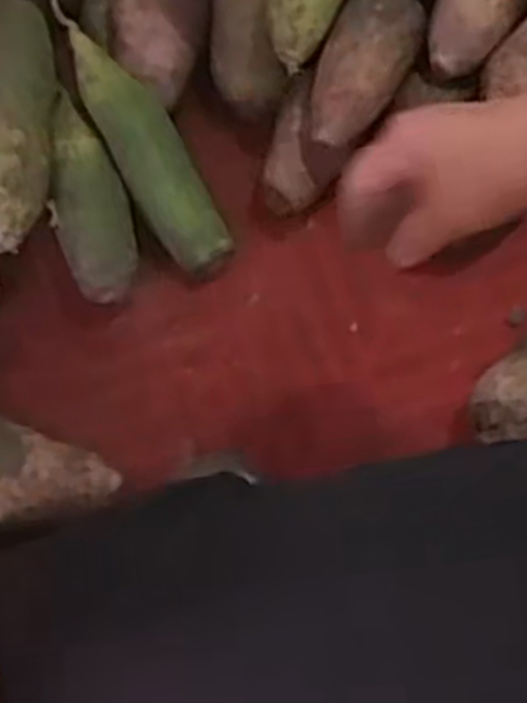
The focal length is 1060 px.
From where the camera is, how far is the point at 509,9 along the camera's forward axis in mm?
795

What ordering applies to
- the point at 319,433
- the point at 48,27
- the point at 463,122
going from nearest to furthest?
the point at 463,122 < the point at 319,433 < the point at 48,27

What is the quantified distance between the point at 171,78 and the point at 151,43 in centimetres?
2.9

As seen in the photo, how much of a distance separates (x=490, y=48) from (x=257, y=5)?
182mm

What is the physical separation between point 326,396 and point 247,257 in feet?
0.453

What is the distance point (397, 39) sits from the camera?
0.782 metres

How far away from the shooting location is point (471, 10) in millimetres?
787

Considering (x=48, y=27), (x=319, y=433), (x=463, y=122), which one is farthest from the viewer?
(x=48, y=27)

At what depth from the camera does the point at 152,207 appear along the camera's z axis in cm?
82.1

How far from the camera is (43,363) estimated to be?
0.795m

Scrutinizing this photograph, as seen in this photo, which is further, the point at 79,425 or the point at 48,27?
the point at 48,27

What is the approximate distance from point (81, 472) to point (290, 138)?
0.296 m

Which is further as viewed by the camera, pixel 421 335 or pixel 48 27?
pixel 48 27

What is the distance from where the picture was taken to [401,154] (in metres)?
0.522

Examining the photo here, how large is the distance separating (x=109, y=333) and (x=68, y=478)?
0.148 m

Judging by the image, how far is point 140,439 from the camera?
769mm

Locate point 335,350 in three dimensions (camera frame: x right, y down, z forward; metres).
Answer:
(0.054, 0.000, 0.798)

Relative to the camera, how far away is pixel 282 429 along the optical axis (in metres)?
0.757

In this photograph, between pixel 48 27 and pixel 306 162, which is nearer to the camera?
pixel 306 162

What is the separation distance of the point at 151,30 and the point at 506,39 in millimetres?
275

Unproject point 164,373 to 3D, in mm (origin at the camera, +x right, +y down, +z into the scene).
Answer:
(-73, 18, 802)

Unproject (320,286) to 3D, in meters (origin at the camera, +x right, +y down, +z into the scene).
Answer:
(0.045, -0.049, 0.819)

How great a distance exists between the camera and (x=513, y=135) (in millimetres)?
483
